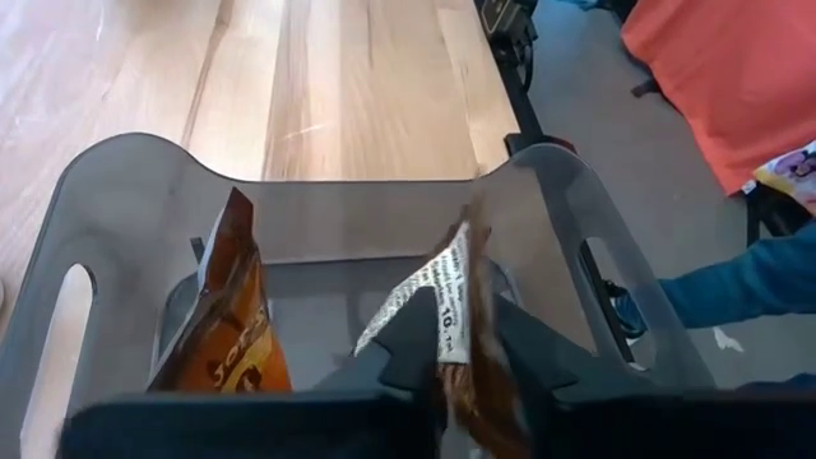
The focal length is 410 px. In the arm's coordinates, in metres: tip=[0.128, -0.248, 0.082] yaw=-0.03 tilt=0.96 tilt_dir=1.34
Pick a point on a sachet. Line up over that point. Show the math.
Sachet: pixel (449, 320)
Going straight down, the gripper lands at: (449, 305)
Error right in the picture ≈ -0.007 m
Error up in the picture ≈ -0.012 m
Picture right, in the arm's axes = (cos(yaw), sin(yaw)) = (cos(-0.03), sin(-0.03)) = (1.000, -0.030)
Picture up, in the arm's axes = (-sin(yaw), cos(yaw)) = (0.030, 1.000)
Move = error right × picture right + error up × picture up = -0.007 × (1.000, -0.030) + (-0.012) × (0.030, 1.000) = (-0.007, -0.012) m
Goal = tip + move = (0.128, -0.248) + (-0.007, -0.012) = (0.121, -0.260) m
Distance to move = √((-0.007)² + (-0.012)²) = 0.014 m
Already lined up (within 0.02 m)? 0.014 < 0.02, so yes
